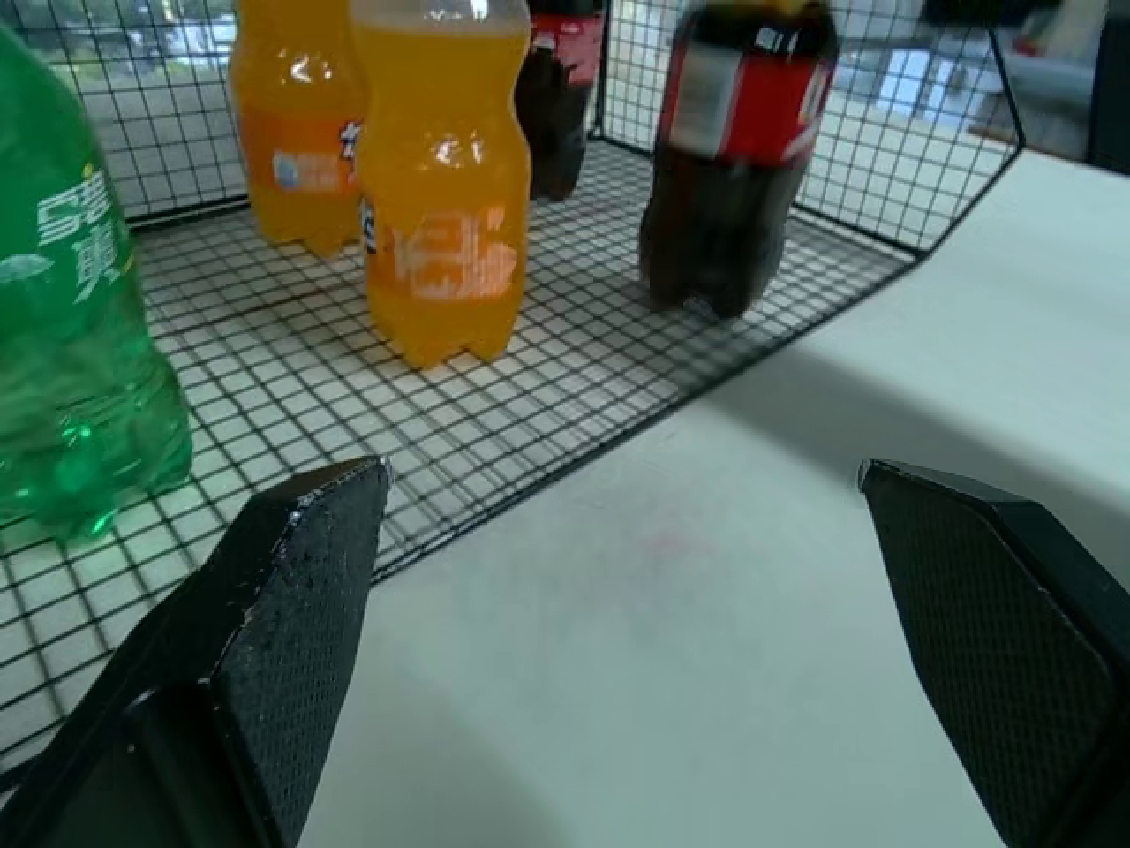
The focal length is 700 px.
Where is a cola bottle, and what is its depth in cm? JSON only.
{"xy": [751, 71], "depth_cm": 25.0}
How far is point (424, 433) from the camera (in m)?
0.24
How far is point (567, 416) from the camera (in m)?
0.25
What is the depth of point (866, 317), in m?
0.33
